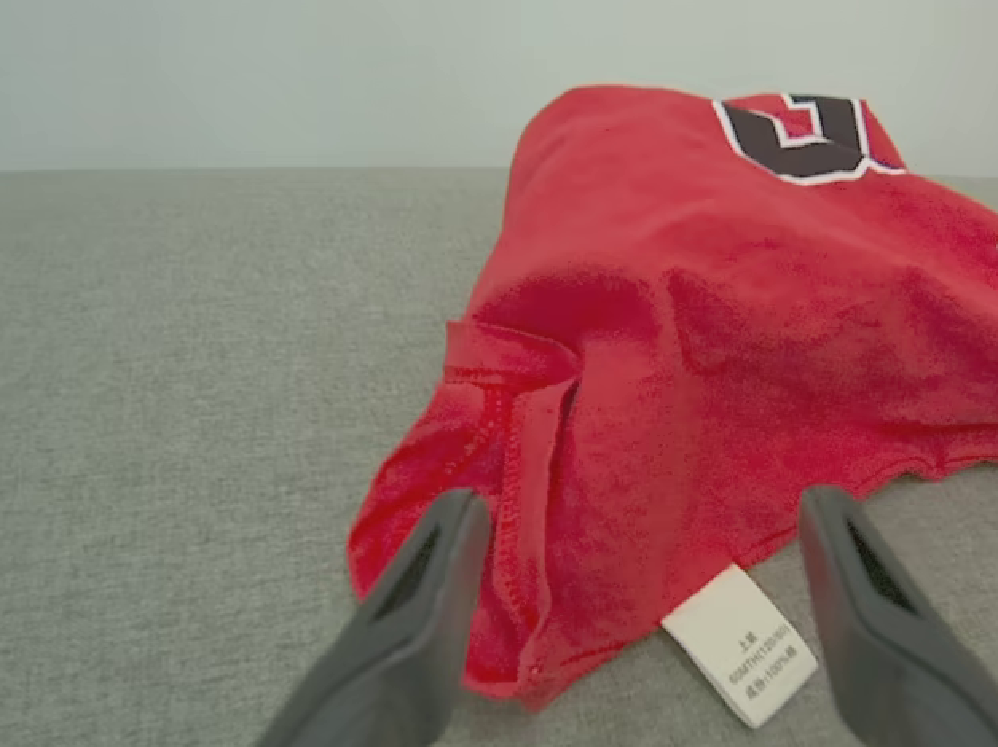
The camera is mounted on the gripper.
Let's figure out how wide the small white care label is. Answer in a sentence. Width-wise, the small white care label comes in at 3.0 cm.
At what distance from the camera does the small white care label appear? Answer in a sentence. Along the camera's viewing axis, the small white care label is 17.6 cm out.
